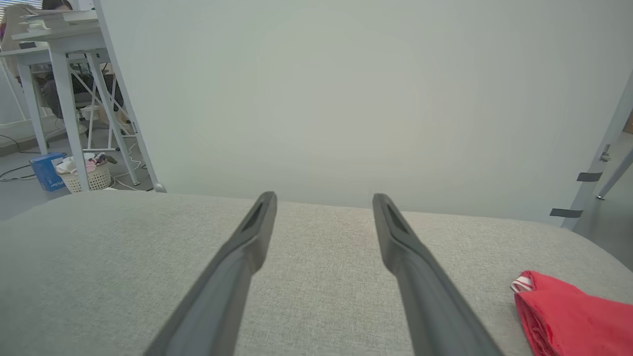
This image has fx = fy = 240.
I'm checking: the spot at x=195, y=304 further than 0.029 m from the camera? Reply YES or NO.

YES

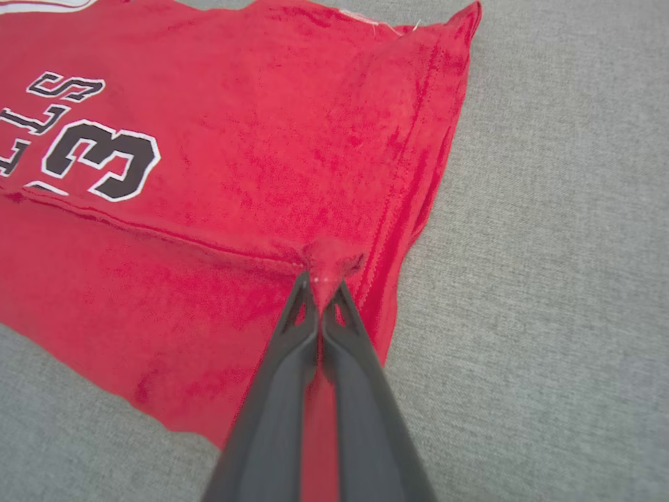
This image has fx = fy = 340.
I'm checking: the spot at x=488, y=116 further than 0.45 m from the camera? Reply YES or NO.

NO

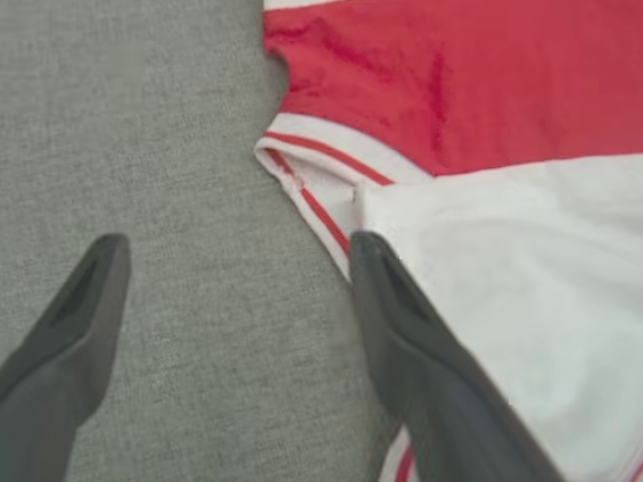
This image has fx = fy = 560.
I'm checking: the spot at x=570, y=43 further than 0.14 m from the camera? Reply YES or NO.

YES

